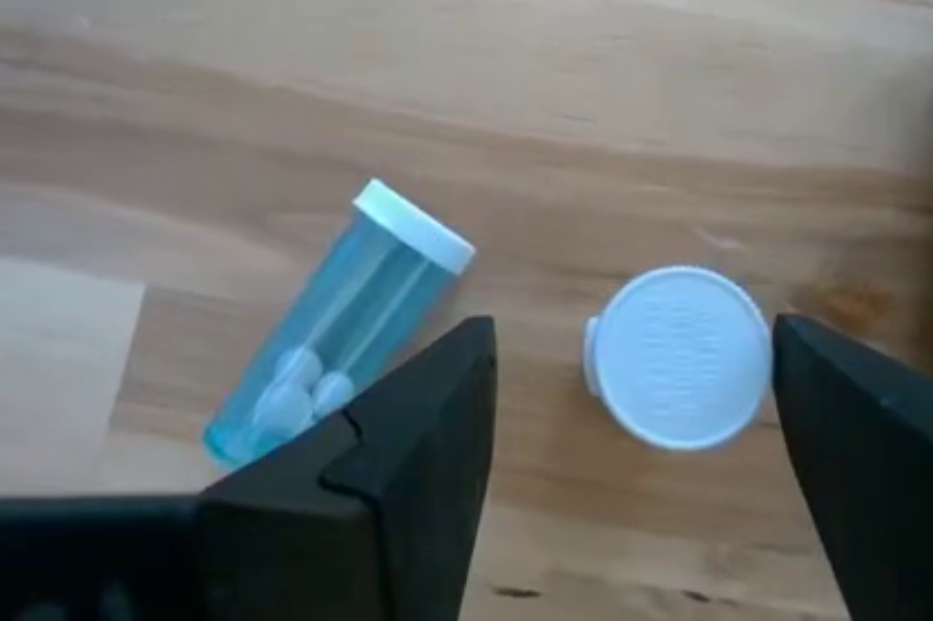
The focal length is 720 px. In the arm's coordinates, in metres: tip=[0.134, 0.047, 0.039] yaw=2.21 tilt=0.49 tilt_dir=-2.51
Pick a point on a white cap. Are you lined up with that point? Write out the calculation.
White cap: pixel (679, 333)
Where the gripper would land: (647, 342)
Offset right in the image ≈ 0.004 m
Offset up in the image ≈ 0.002 m
Image right, in the arm's axes = (cos(yaw), sin(yaw)) = (cos(2.21), sin(2.21)) = (-0.597, 0.803)
Image up, in the arm's axes = (-sin(yaw), cos(yaw)) = (-0.803, -0.597)
Move = offset right · image right + offset up · image up = 0.004 · (-0.597, 0.803) + 0.002 · (-0.803, -0.597) = (-0.004, 0.002) m
New position = tip + move = (0.134, 0.047) + (-0.004, 0.002) = (0.130, 0.049) m
Distance to move = √((-0.004)² + 0.002²) = 0.004 m
Lined up (within 0.02 m)? 0.004 < 0.02, so yes
